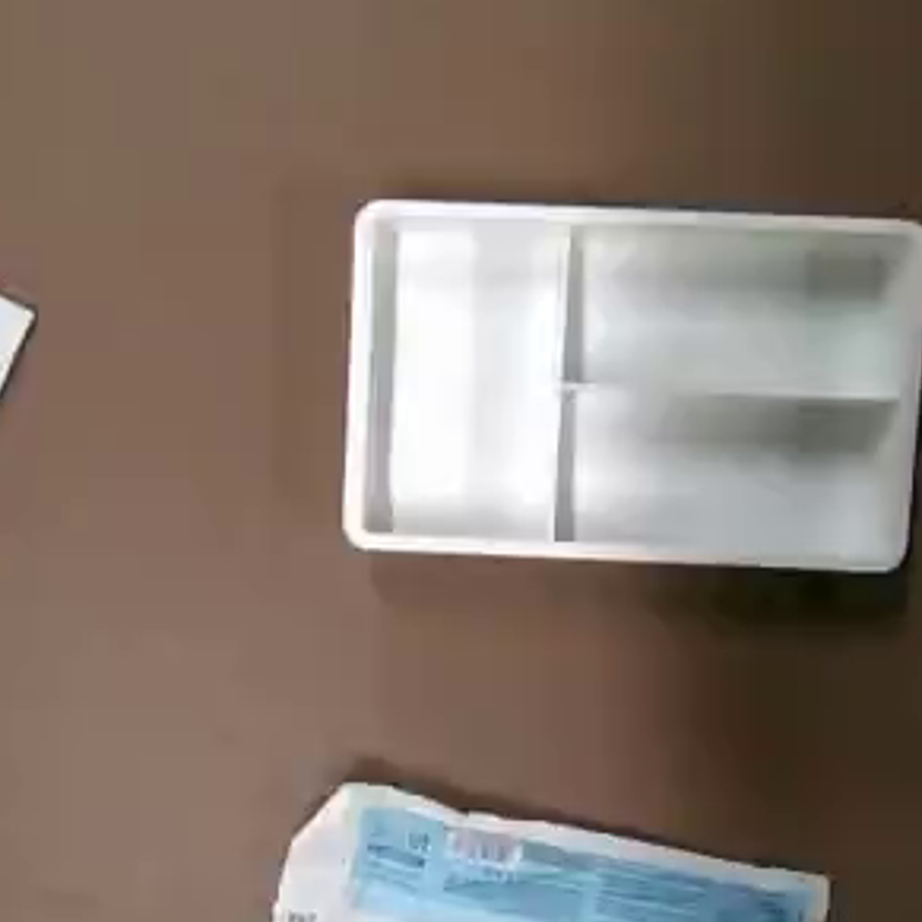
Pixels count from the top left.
Is the white plastic partition tray @ [628, 384] more than 0.3 m wide from edge to edge? Reply YES or NO.
NO
Left or right: in which direction does the white plastic partition tray @ [628, 384] need to move to be horizontally centred, with the camera kept still?
left
